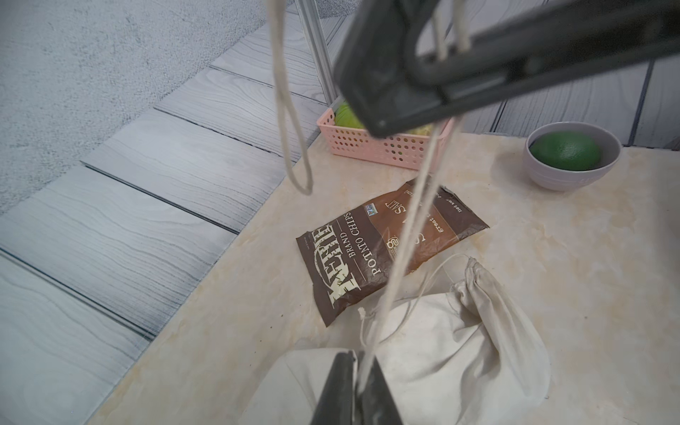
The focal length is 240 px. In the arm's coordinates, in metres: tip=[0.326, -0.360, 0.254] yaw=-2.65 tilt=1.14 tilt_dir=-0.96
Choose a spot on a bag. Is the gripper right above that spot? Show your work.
Bag: pixel (459, 332)
Spot straight below the gripper: (397, 399)
Offset right in the picture ≈ 0.074 m
Offset up in the picture ≈ 0.049 m
Picture right, in the arm's axes = (cos(yaw), sin(yaw)) = (cos(-2.65), sin(-2.65)) = (-0.882, -0.472)
Picture up, in the arm's axes = (-sin(yaw), cos(yaw)) = (0.472, -0.882)
Move = offset right * picture right + offset up * picture up = 0.074 * (-0.882, -0.472) + 0.049 * (0.472, -0.882) = (-0.042, -0.078) m
Goal = tip + move = (0.326, -0.360) + (-0.042, -0.078) = (0.284, -0.438) m
Distance to move = sqrt((-0.042)^2 + (-0.078)^2) = 0.089 m
Lined up (within 0.02 m)? 0.089 >= 0.02, so no
